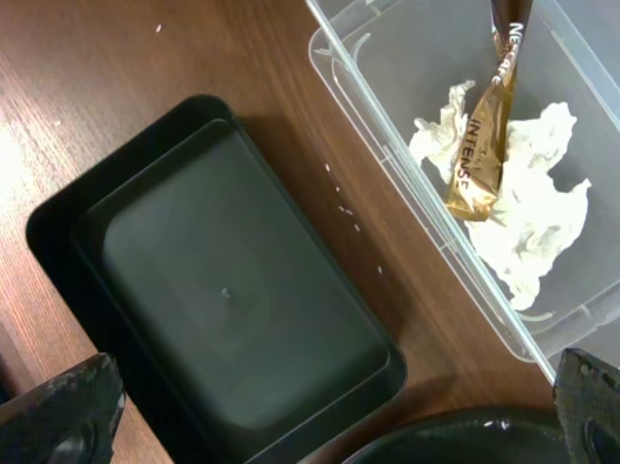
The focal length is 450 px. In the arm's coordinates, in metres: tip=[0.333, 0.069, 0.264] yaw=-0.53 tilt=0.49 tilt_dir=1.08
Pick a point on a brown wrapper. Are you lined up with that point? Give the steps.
Brown wrapper: at (471, 196)
Where the gripper would land: (347, 270)
Error right in the picture ~ 0.092 m
Error up in the picture ~ 0.059 m
Picture right, in the arm's axes = (cos(yaw), sin(yaw)) = (cos(-0.53), sin(-0.53)) = (0.863, -0.506)
Picture up, in the arm's axes = (-sin(yaw), cos(yaw)) = (0.506, 0.863)
Move = error right * picture right + error up * picture up = 0.092 * (0.863, -0.506) + 0.059 * (0.506, 0.863) = (0.109, 0.004) m
New position = tip + move = (0.333, 0.069) + (0.109, 0.004) = (0.442, 0.073) m
Length of the move = sqrt(0.109**2 + 0.004**2) = 0.109 m
Lined up (within 0.02 m)? 0.109 >= 0.02, so no
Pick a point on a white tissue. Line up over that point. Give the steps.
White tissue: at (532, 227)
Where the gripper would land: (347, 270)
Error right in the picture ~ 0.140 m
Error up in the picture ~ 0.036 m
Picture right, in the arm's axes = (cos(yaw), sin(yaw)) = (cos(-0.53), sin(-0.53)) = (0.863, -0.506)
Picture up, in the arm's axes = (-sin(yaw), cos(yaw)) = (0.506, 0.863)
Move = error right * picture right + error up * picture up = 0.140 * (0.863, -0.506) + 0.036 * (0.506, 0.863) = (0.139, -0.040) m
New position = tip + move = (0.333, 0.069) + (0.139, -0.040) = (0.472, 0.029) m
Length of the move = sqrt(0.139**2 + (-0.040)**2) = 0.145 m
Lined up before moving (within 0.02 m)? 0.145 >= 0.02, so no
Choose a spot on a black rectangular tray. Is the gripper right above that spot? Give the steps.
Black rectangular tray: at (199, 278)
Where the gripper would land: (347, 270)
Error right in the picture ~ -0.122 m
Error up in the picture ~ -0.009 m
Picture right, in the arm's axes = (cos(yaw), sin(yaw)) = (cos(-0.53), sin(-0.53)) = (0.863, -0.506)
Picture up, in the arm's axes = (-sin(yaw), cos(yaw)) = (0.506, 0.863)
Move = error right * picture right + error up * picture up = -0.122 * (0.863, -0.506) + (-0.009) * (0.506, 0.863) = (-0.110, 0.054) m
New position = tip + move = (0.333, 0.069) + (-0.110, 0.054) = (0.223, 0.123) m
Length of the move = sqrt((-0.110)**2 + 0.054**2) = 0.123 m
Lined up (within 0.02 m)? 0.123 >= 0.02, so no
